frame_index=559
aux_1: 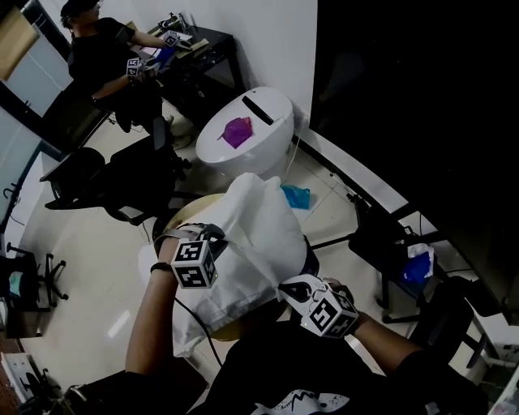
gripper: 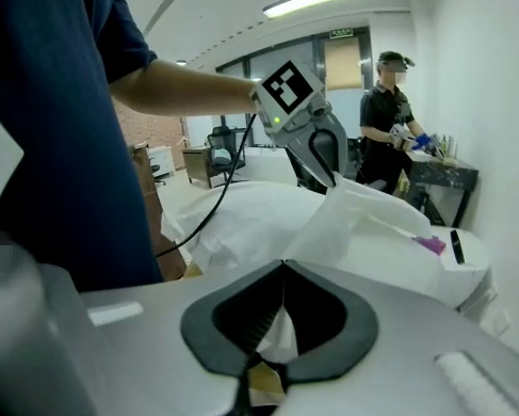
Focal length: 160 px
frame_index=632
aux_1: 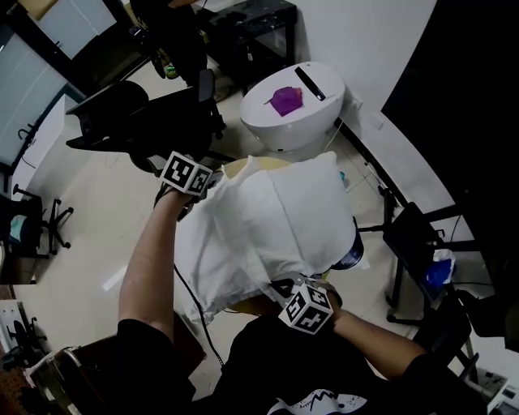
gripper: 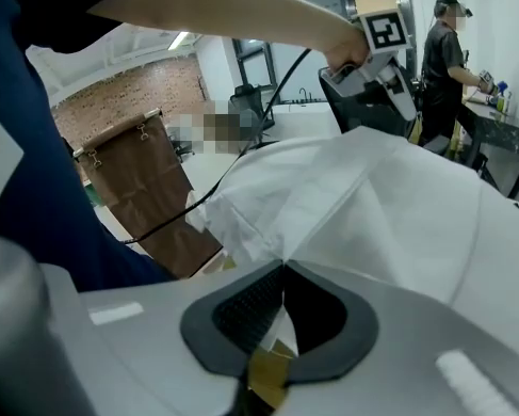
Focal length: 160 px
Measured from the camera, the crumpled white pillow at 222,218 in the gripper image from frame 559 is 35.6 cm away.
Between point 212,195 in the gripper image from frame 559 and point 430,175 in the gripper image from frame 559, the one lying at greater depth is point 430,175 in the gripper image from frame 559.
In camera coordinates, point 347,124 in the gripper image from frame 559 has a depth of 214.6 cm.
